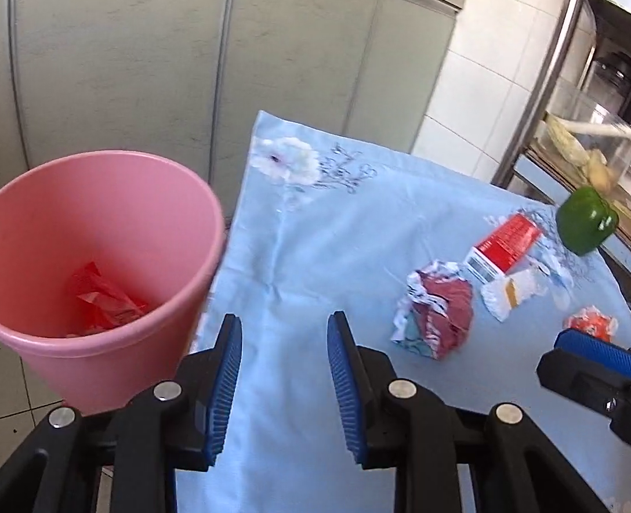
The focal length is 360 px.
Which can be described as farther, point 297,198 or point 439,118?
point 439,118

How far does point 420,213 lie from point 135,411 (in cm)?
33.7

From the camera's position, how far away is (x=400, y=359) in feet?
0.749

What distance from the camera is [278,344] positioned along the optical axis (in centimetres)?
21.0

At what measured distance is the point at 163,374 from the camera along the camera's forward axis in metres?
0.244

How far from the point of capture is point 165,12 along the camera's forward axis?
0.465 meters

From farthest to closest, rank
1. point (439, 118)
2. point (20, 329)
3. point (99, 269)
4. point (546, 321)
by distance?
point (439, 118), point (99, 269), point (546, 321), point (20, 329)

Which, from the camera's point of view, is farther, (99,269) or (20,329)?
(99,269)

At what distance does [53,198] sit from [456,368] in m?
0.383

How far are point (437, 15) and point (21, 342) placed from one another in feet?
3.776

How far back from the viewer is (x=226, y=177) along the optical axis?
0.813 meters

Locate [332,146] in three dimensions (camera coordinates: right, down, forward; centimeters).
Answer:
(2.1, -12.7, 40.2)

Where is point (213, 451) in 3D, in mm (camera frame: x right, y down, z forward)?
(-22, 45, 70)

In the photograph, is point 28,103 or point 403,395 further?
point 28,103

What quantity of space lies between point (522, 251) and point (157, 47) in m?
0.631

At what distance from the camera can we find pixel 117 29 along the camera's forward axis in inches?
17.08

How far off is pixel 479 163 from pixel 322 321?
3.346ft

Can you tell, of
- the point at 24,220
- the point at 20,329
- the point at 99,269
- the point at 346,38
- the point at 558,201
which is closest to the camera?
the point at 20,329

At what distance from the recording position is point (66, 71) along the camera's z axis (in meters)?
0.426

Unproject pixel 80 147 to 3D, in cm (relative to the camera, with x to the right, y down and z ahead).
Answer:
(-43.3, -19.7, 53.5)

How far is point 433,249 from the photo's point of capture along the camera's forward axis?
325 millimetres

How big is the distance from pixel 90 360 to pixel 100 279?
0.707ft

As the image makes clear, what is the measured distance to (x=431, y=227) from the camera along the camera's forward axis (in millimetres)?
349
